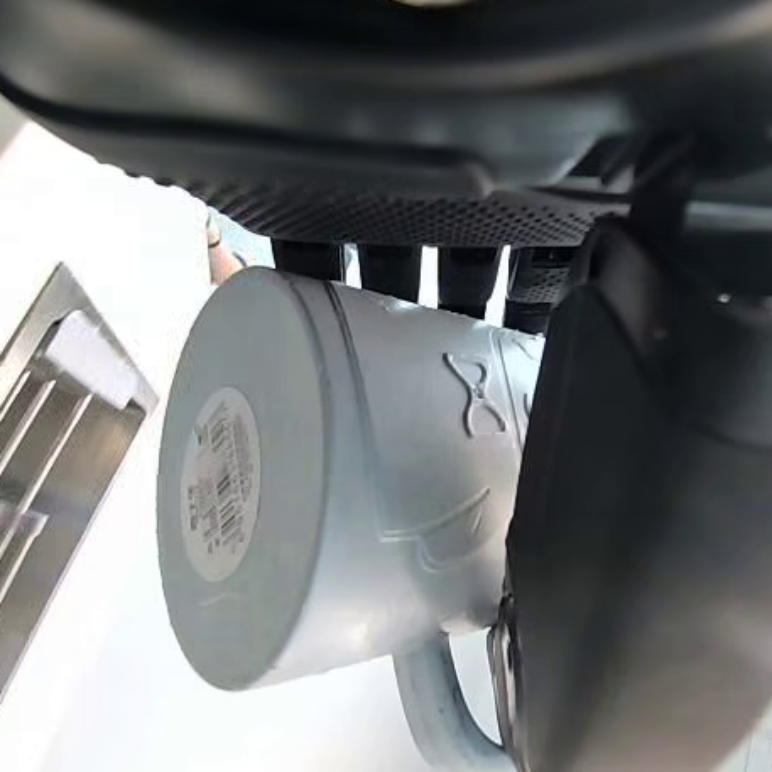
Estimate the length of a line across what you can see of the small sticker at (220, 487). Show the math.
Physical span ≈ 3.4 cm
Edge pixels: (220, 391), (220, 580)
Span in the image = 580 - 391 = 189 px
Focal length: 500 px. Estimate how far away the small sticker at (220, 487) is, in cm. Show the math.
Distance from the camera = focal length · physical span / span in the image = 500 · 3.4 / 189 = 9.0 cm
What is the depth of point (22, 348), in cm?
25.5
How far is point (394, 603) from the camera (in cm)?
7.7
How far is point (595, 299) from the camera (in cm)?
5.4
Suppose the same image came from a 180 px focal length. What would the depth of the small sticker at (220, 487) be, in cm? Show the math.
Distance from the camera = focal length · physical span / span in the image = 180 · 3.4 / 189 = 3.2 cm
